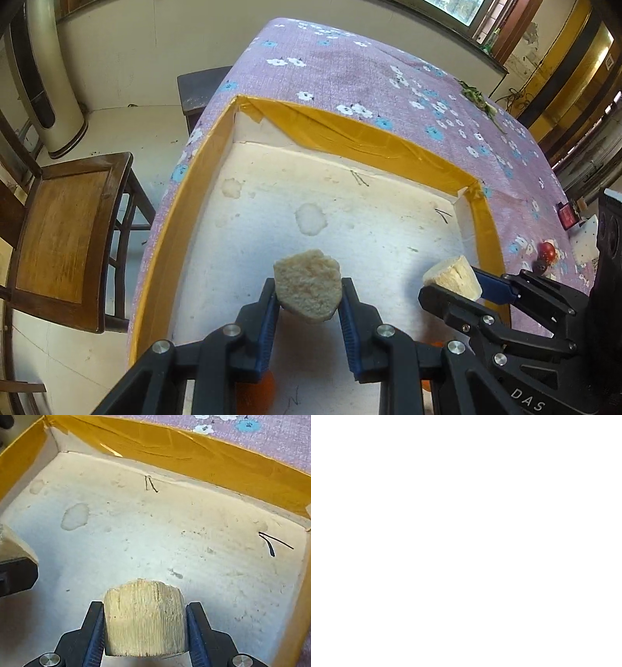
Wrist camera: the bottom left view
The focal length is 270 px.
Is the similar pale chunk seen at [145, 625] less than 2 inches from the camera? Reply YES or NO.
NO
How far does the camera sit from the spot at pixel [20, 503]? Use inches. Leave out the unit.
8.1
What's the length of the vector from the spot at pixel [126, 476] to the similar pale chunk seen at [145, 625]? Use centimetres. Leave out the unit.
13.2
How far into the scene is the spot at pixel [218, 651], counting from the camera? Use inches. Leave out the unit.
3.3
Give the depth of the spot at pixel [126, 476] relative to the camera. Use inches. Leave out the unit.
7.9
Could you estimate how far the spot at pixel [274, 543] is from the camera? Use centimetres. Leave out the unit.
15.4
